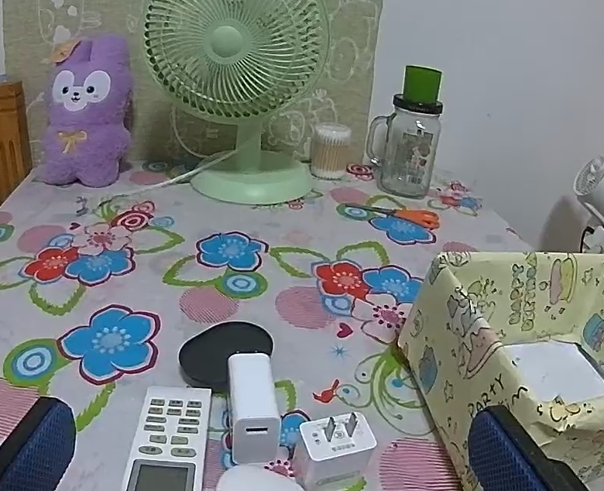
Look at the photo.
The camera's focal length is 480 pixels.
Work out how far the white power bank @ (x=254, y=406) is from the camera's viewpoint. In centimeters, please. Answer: Its depth is about 26.4 cm.
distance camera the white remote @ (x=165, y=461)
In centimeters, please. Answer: Looks like 23.8 cm.
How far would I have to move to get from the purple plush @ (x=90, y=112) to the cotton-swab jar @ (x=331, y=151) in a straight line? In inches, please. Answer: Around 14.0 in.
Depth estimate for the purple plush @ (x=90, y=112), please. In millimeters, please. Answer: Roughly 592 mm.
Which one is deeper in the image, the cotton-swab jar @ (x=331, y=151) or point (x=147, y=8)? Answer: Probably the cotton-swab jar @ (x=331, y=151).
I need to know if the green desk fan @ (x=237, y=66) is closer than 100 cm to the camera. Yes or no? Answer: Yes
